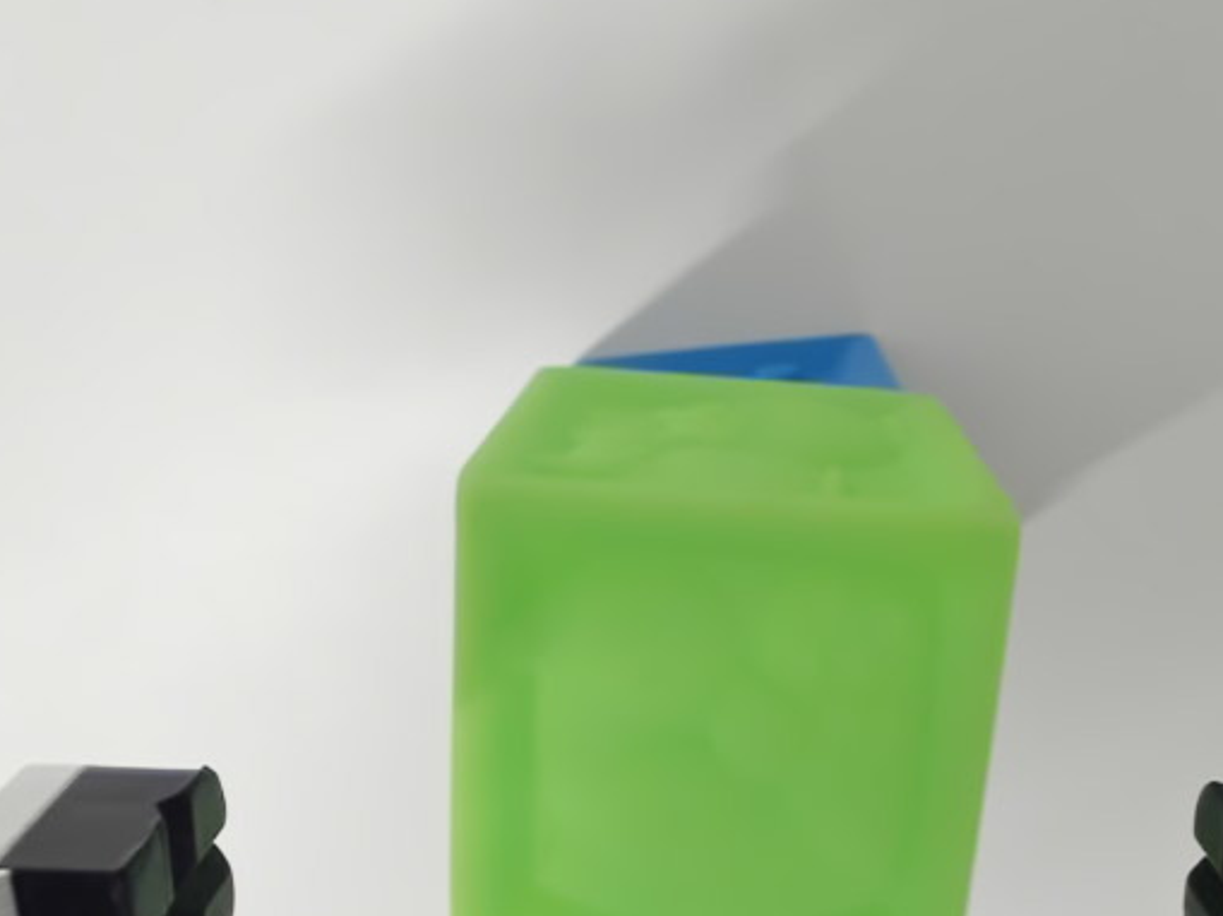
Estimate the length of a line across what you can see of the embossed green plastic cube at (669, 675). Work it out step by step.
Actual size ~ 5.3 cm
Opposite edges: (458, 662), (995, 696)
Size in pixels = sqrt((995 - 458)**2 + (696 - 662)**2) = 538 px
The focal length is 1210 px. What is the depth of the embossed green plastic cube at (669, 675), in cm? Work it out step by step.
Depth = focal length * actual size / size in pixels = 1210 * 5.3 / 538 = 11.9 cm
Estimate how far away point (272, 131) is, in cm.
20.2
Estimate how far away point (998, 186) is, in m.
0.205
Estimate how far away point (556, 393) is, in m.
0.158
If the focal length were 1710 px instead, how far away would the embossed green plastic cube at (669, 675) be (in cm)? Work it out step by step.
Depth = focal length * actual size / size in pixels = 1710 * 5.3 / 538 = 16.8 cm
